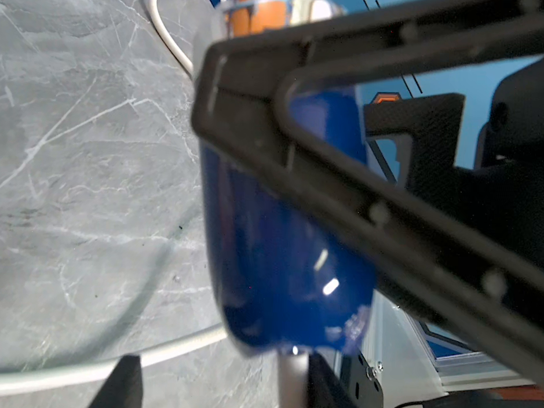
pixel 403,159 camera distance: 14 cm
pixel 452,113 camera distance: 13 cm
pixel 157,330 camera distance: 23 cm
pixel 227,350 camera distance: 28 cm
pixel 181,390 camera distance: 24 cm
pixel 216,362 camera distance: 27 cm
